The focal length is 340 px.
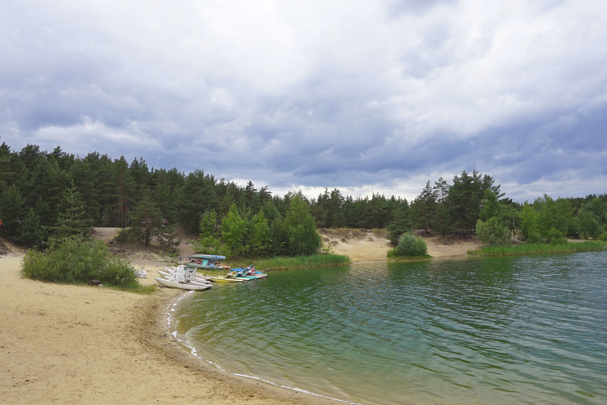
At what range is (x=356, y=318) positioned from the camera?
857 inches

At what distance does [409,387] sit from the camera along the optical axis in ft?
37.9

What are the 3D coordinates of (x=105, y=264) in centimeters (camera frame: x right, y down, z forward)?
(-1664, 516, 2786)

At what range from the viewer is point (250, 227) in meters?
60.1

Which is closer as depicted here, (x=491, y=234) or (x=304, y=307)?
(x=304, y=307)

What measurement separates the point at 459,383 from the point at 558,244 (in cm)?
7826

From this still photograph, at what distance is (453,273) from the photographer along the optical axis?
146 feet

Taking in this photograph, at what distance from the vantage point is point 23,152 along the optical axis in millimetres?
73079

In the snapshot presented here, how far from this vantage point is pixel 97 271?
27131mm

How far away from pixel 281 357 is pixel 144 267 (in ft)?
114

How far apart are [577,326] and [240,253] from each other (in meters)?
47.4

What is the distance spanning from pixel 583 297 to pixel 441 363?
19.8m

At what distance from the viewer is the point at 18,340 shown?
11781mm

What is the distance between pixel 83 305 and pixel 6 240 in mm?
40553

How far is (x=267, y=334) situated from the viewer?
59.2ft

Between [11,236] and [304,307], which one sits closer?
[304,307]

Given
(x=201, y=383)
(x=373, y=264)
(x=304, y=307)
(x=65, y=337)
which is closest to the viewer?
(x=201, y=383)

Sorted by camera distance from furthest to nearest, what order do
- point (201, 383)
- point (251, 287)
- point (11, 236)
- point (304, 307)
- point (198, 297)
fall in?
point (11, 236) → point (251, 287) → point (198, 297) → point (304, 307) → point (201, 383)

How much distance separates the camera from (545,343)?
16.3 m

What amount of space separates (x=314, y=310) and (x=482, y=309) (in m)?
11.1

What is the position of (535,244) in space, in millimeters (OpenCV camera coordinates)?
(46006, 8160, 70946)

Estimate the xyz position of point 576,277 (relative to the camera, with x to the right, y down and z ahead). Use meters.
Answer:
(27.61, 7.47, 36.62)

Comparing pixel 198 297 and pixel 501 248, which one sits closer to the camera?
pixel 198 297
